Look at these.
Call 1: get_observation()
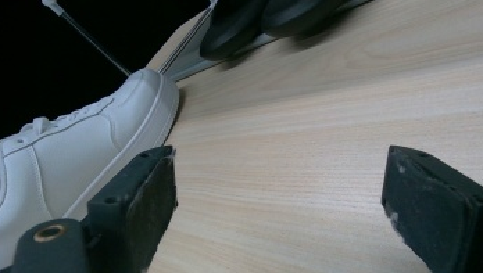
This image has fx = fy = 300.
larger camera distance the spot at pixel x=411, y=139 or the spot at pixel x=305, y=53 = spot at pixel x=305, y=53
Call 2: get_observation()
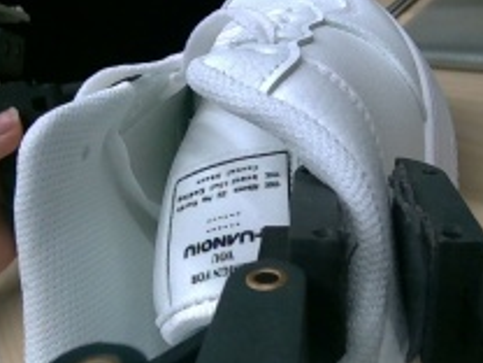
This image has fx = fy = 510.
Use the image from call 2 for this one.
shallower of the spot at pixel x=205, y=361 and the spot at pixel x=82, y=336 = spot at pixel x=205, y=361
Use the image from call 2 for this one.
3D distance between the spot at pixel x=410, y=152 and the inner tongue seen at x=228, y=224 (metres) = 0.07
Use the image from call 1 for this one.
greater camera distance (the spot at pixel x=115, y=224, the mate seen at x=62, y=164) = mate seen at x=62, y=164
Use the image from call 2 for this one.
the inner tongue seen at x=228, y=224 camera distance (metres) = 0.11
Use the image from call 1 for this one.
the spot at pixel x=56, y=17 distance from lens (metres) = 1.21
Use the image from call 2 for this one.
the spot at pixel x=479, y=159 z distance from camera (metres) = 0.24
